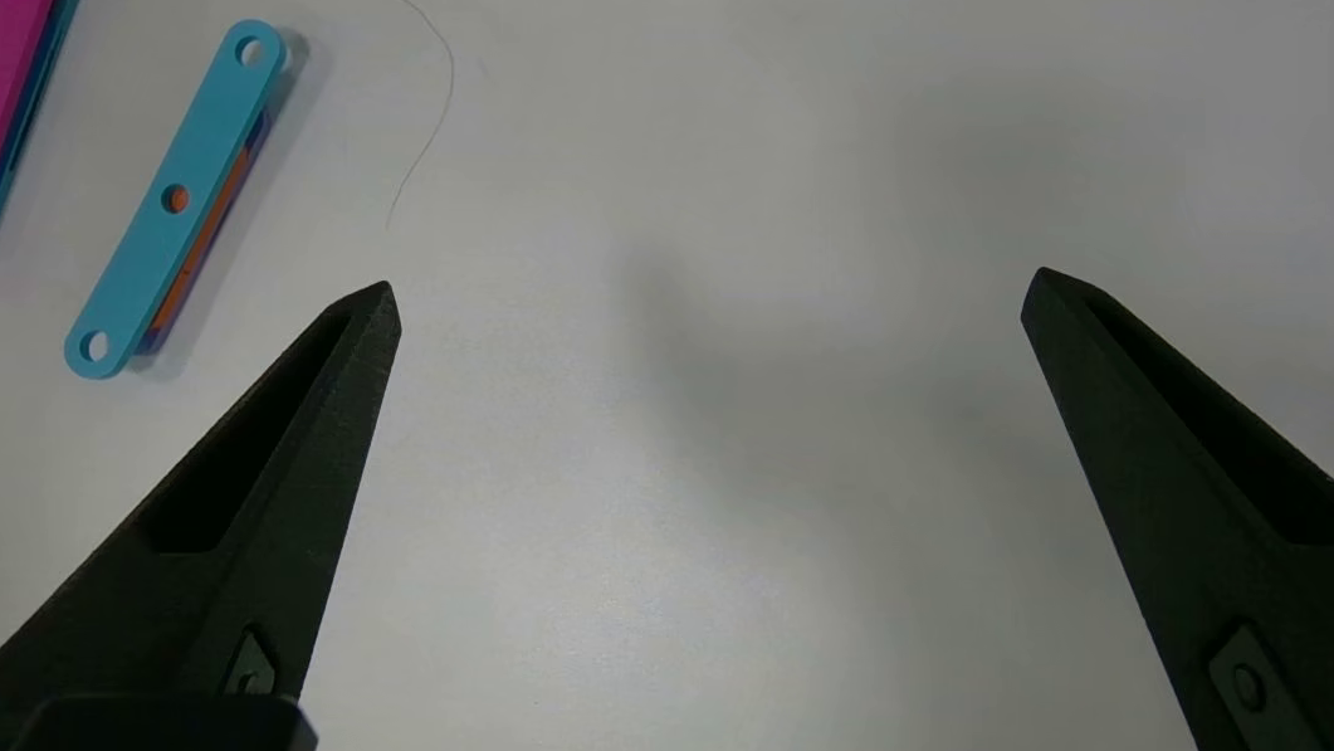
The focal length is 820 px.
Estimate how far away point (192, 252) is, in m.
0.248
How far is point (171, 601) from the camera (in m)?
0.071
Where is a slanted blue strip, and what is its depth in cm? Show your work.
Position in the image: (231, 97)
Edges: (85, 376), (269, 27)
Apparent span = √((269 − 85)² + (376 − 27)²) = 395 px
True span ≈ 11.7 cm
Distance from the camera = focal length × true span / apparent span = 820 × 11.7 / 395 = 24.3 cm
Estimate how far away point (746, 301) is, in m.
0.229
